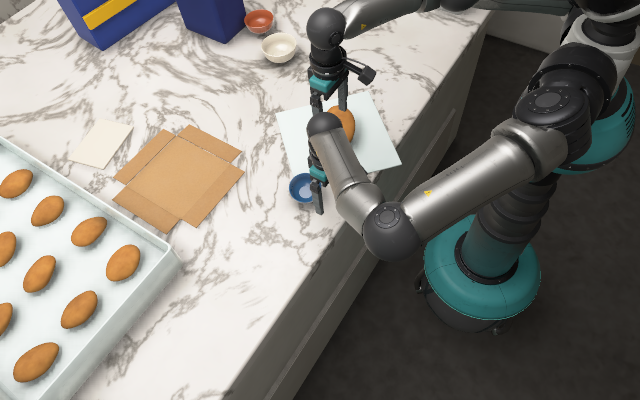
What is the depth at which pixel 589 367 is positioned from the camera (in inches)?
62.29

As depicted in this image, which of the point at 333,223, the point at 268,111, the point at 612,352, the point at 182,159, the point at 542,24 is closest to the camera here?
the point at 333,223

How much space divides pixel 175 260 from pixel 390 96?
741 millimetres

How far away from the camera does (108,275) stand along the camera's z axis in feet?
3.332

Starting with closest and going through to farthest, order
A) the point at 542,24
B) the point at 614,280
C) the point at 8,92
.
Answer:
the point at 8,92 < the point at 614,280 < the point at 542,24

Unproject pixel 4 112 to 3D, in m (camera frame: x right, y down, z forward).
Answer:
(-0.962, -0.267, 1.364)

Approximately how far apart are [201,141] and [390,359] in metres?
1.032

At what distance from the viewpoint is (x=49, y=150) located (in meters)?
1.269

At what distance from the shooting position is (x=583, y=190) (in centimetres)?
196.4

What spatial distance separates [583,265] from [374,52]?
3.942ft

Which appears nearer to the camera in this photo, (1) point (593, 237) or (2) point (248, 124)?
(2) point (248, 124)

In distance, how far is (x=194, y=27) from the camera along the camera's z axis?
4.839 ft

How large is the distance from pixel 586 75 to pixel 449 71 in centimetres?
70.3

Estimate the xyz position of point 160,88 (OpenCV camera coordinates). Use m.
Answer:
(-0.490, -0.342, 1.374)

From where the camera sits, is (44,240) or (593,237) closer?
(44,240)

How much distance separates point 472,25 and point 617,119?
785mm

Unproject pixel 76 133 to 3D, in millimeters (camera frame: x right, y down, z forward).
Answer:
(-706, -193, 1297)

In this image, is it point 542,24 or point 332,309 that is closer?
point 332,309

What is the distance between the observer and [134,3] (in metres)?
1.481

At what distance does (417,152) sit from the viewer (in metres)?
1.557

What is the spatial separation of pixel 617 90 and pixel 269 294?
2.547ft

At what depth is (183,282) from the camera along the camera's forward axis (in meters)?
1.026

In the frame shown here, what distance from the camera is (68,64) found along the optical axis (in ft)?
4.804
